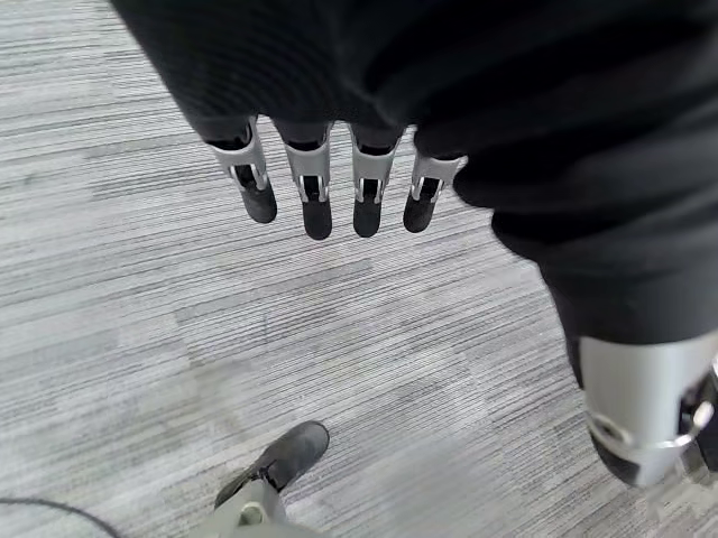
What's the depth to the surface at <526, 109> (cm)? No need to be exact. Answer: 5
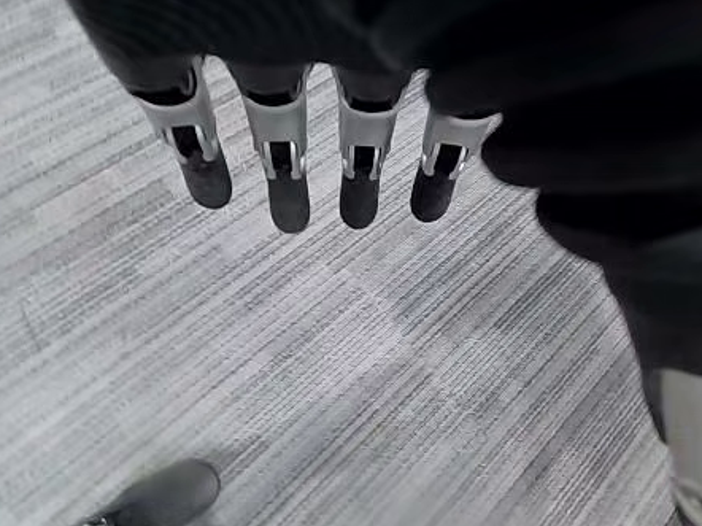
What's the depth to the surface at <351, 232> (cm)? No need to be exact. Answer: 63
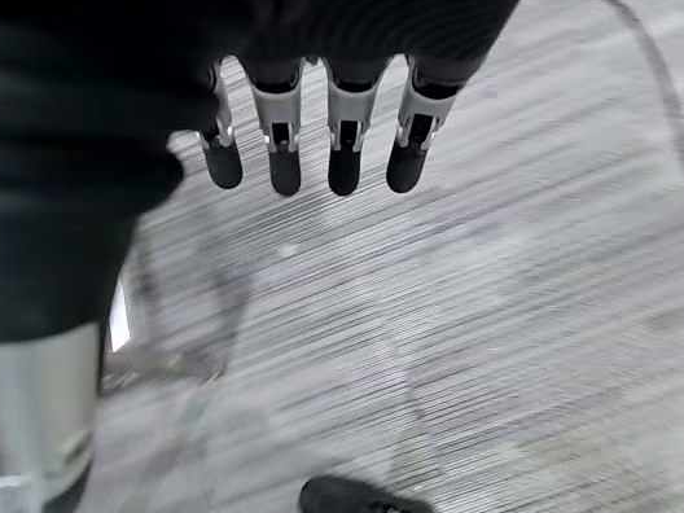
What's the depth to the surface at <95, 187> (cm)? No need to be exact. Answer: 9
